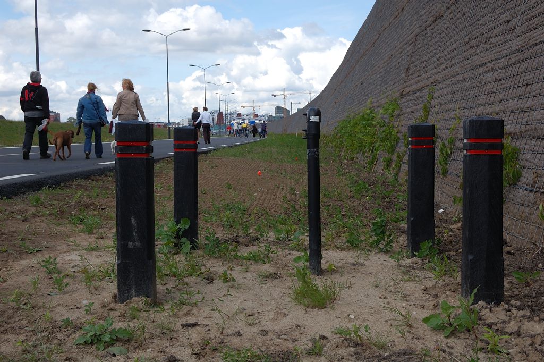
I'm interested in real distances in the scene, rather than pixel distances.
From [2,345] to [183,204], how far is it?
7.37ft

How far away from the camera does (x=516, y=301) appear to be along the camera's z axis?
3260 millimetres

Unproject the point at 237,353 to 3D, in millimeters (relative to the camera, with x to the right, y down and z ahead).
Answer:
(-166, 834, 2734)

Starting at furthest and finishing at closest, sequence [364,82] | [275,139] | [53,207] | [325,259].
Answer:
[275,139]
[364,82]
[53,207]
[325,259]

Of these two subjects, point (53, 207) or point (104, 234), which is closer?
point (104, 234)

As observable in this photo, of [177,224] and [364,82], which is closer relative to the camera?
[177,224]

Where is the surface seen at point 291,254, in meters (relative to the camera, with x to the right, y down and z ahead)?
(0.17, 0.64, 4.88)

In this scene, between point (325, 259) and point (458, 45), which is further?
point (458, 45)

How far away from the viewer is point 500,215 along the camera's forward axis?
3.27 metres

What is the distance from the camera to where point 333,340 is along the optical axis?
2.94 meters

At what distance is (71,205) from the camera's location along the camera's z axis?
23.3 feet

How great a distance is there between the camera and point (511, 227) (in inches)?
183

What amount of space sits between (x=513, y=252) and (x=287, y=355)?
237 centimetres

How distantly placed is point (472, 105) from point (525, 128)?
156 cm

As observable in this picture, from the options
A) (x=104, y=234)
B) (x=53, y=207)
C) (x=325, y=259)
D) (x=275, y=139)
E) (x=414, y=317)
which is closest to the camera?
(x=414, y=317)

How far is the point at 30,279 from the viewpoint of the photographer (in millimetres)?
3996

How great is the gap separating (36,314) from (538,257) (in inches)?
132

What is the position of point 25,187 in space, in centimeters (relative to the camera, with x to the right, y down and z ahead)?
(-357, 10, 817)

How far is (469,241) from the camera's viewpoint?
328 centimetres

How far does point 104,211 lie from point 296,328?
14.3ft

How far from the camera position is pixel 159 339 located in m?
2.96

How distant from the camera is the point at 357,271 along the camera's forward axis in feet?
14.2

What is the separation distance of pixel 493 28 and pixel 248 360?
5.42m
